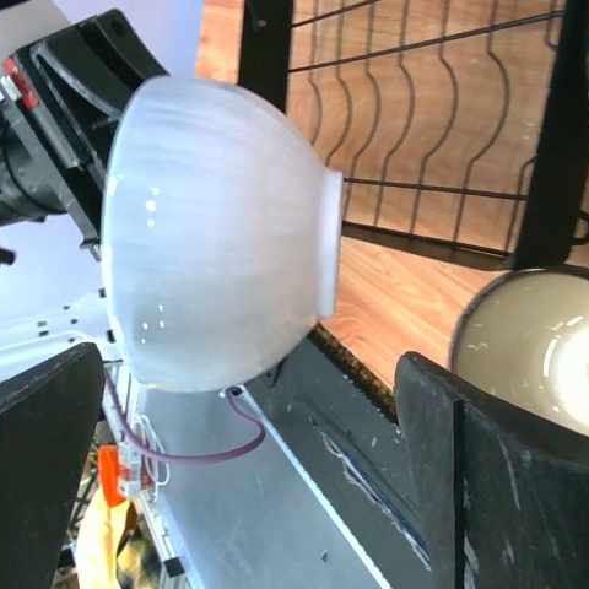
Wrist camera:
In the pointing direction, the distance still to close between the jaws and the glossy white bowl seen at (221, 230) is 3.1 cm.
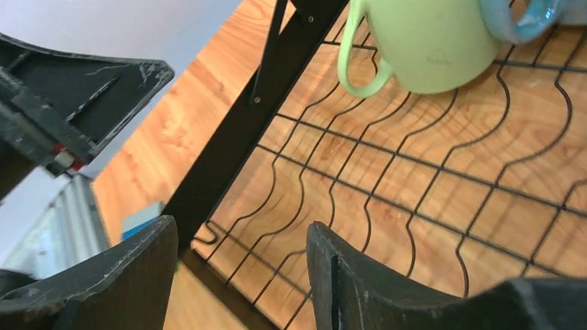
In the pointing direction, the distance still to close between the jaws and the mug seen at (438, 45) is 14.5 cm.
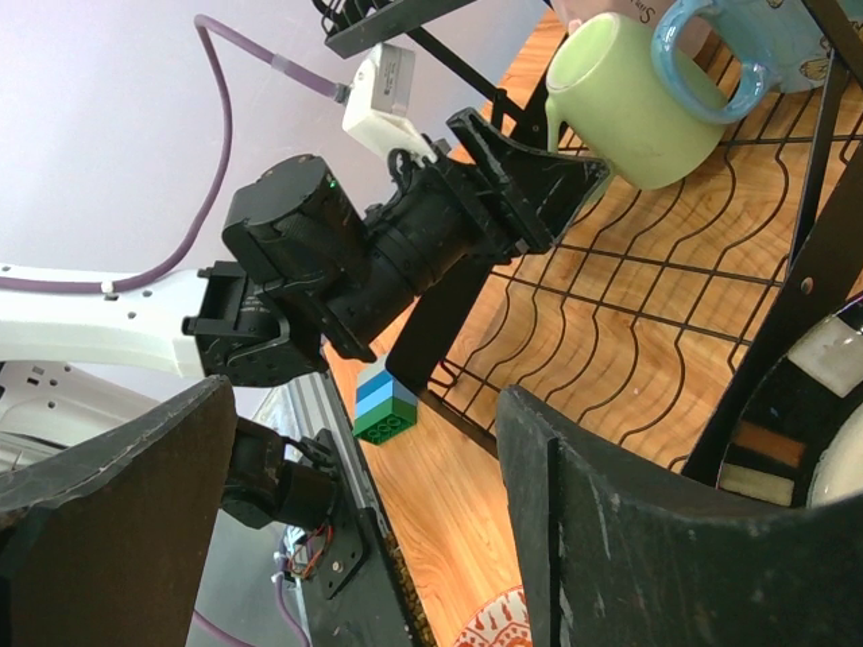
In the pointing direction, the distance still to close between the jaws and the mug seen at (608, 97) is 25.4 cm.
